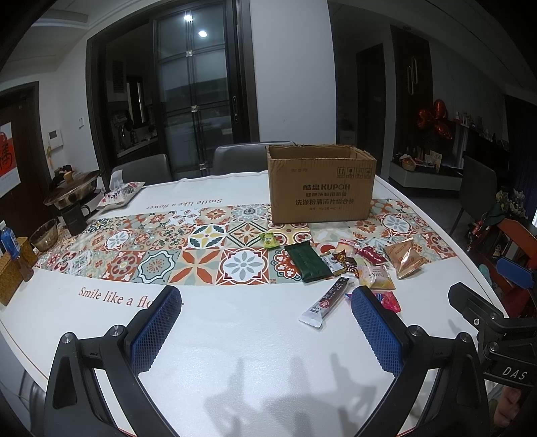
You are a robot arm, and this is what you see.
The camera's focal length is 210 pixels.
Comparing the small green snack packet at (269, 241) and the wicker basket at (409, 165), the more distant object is the wicker basket.
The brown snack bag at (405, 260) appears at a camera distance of 0.294 m.
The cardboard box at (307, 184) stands 0.148 m high.
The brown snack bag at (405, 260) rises 0.042 m from the work surface.
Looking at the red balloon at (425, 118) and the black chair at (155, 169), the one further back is the red balloon.
